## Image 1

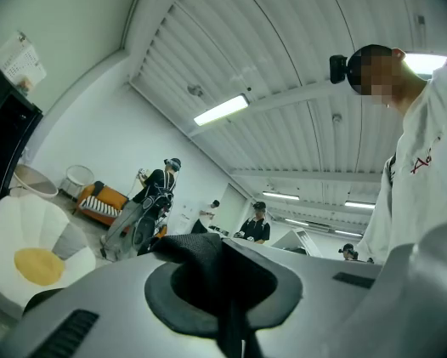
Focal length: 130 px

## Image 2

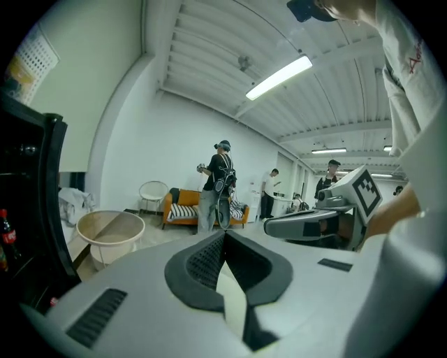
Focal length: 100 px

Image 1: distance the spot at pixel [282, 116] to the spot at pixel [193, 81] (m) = 1.65
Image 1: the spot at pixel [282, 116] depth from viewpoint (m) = 1.85
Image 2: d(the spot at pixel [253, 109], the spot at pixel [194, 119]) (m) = 1.51
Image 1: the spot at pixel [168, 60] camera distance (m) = 1.60
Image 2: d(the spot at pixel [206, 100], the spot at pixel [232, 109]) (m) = 0.72
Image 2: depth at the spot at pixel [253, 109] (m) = 2.38
